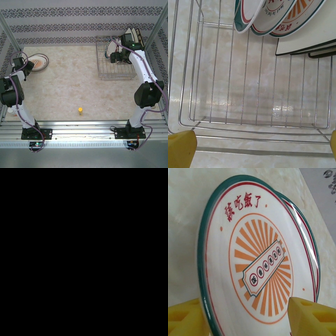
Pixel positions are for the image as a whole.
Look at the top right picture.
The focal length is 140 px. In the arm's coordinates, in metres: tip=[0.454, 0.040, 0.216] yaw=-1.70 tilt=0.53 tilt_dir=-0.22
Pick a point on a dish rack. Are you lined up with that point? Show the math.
Dish rack: pixel (256, 124)
Spot straight below the gripper: (258, 109)
Error right in the image: about -0.005 m
Error up in the image: about -0.033 m
Image right, in the arm's axes = (cos(yaw), sin(yaw)) = (cos(-1.70), sin(-1.70)) = (-0.129, -0.992)
Image up, in the arm's axes = (-sin(yaw), cos(yaw)) = (0.992, -0.129)
Move = error right * image right + error up * image up = -0.005 * (-0.129, -0.992) + (-0.033) * (0.992, -0.129) = (-0.032, 0.009) m
New position = tip + move = (0.454, 0.040) + (-0.032, 0.009) = (0.422, 0.049) m
Length of the move = sqrt((-0.032)^2 + 0.009^2) = 0.033 m
Lined up (within 0.02 m)? 0.033 >= 0.02, so no
